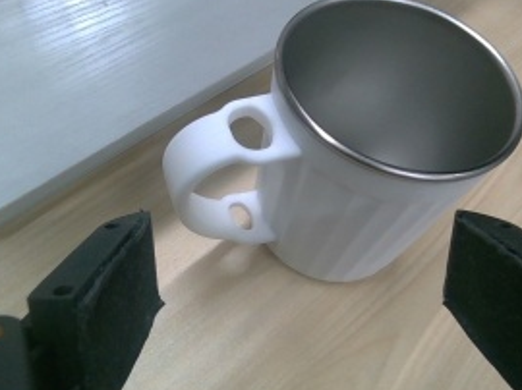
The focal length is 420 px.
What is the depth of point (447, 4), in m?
0.34
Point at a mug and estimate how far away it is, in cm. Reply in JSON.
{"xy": [372, 201], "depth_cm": 13.5}
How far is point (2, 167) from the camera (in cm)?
20.3
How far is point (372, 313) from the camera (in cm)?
20.5
